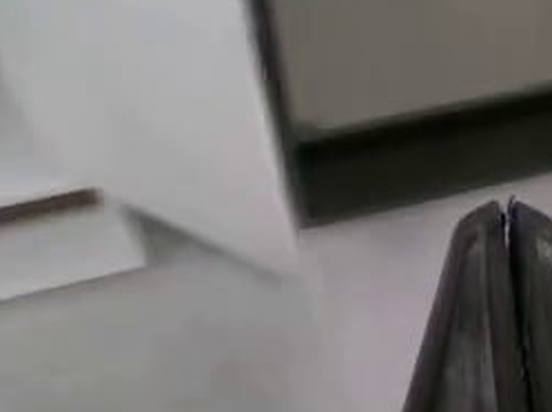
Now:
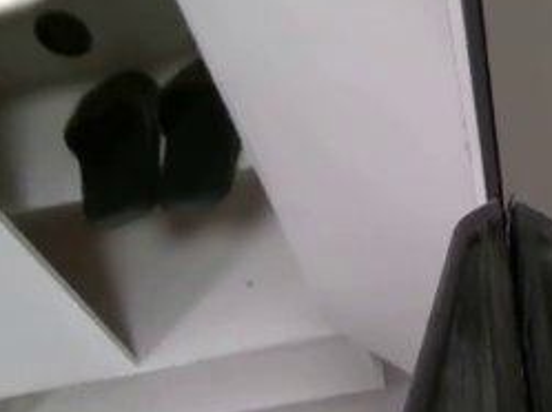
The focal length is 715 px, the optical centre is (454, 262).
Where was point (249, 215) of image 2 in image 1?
out of view
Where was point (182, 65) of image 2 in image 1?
out of view
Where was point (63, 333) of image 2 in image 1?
out of view
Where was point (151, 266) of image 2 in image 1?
out of view
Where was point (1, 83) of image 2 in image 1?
out of view
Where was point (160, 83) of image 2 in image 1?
out of view
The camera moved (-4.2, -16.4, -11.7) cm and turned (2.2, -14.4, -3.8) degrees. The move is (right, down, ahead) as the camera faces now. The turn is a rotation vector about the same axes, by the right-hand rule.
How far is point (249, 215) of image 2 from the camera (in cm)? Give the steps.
Match in image 1: out of view, so can't triangulate
Depth by eye: about 107.8 cm
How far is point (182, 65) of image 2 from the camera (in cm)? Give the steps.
Match in image 1: out of view, so can't triangulate
Depth by eye: about 89.3 cm
